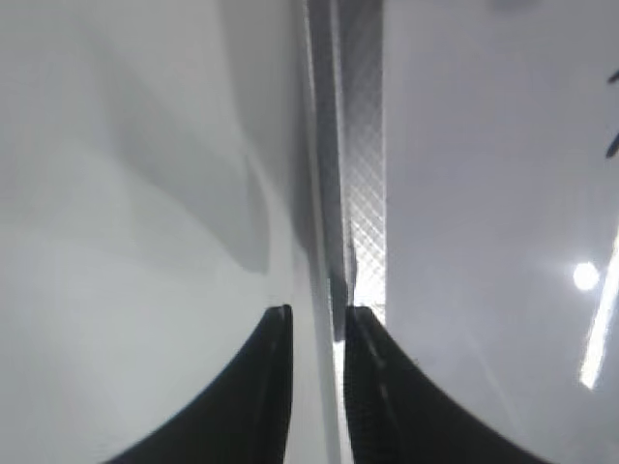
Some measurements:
the spot at (243, 302) depth from viewpoint	147 mm
depth to the spot at (92, 337)	146 mm
the spot at (217, 37) depth value	112 mm
3D dist the spot at (92, 337) to the spot at (217, 37)	97 mm
